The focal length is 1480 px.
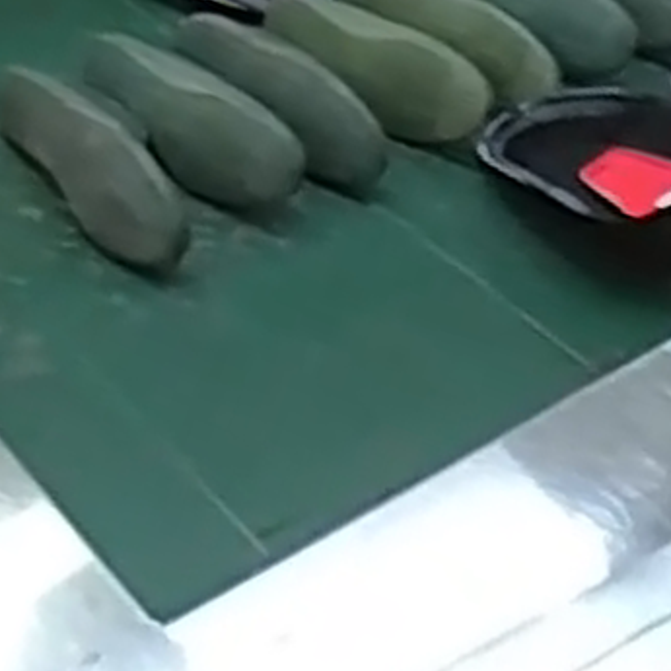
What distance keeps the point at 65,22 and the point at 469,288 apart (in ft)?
1.61

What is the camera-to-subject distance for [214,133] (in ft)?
3.86

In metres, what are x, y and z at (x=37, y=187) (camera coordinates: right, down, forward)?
(-0.240, -0.119, 1.176)

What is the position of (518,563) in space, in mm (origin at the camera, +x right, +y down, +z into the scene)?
(110, 138, 928)

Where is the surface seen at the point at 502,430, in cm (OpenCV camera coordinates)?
(11.5, 6.5, 104.3)

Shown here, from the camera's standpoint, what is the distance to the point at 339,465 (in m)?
1.00

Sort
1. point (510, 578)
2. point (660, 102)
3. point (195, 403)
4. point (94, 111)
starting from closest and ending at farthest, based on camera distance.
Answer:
1. point (510, 578)
2. point (195, 403)
3. point (94, 111)
4. point (660, 102)

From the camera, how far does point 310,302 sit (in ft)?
3.67

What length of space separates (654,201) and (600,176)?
5.3 cm

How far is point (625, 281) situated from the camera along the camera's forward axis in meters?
1.17

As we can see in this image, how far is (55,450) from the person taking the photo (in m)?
0.94

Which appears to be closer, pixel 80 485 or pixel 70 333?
pixel 80 485

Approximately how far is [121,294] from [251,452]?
18.1 cm

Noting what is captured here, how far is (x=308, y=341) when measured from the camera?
1.09m

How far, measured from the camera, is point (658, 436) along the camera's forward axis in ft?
3.35

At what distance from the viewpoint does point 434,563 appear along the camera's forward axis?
3.003 feet

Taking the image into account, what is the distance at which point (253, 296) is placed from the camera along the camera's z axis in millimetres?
1115

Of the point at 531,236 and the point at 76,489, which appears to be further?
the point at 531,236

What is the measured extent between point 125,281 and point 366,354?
0.19 metres

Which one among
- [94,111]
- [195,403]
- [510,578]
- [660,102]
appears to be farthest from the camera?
[660,102]

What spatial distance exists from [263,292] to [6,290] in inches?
7.60

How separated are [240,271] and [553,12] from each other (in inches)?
18.38
